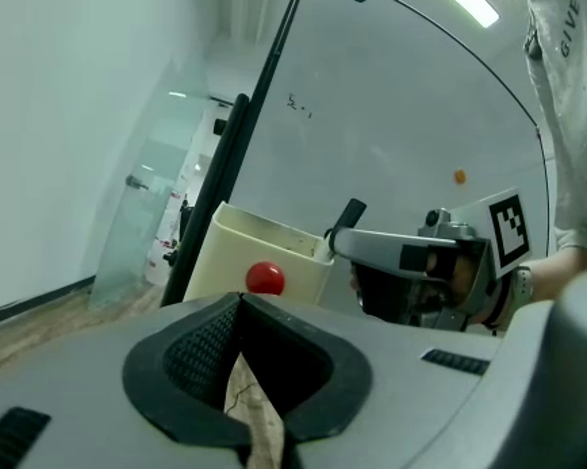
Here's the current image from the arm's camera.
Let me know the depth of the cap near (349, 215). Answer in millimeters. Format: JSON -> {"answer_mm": 199}
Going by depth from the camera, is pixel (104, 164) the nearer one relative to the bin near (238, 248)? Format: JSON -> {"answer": false}
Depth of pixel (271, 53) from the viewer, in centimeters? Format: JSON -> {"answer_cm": 28}
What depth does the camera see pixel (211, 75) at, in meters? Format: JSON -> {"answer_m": 1.96}
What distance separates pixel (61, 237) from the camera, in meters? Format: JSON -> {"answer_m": 0.87}
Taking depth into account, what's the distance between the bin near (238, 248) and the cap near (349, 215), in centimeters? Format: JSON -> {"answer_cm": 11}
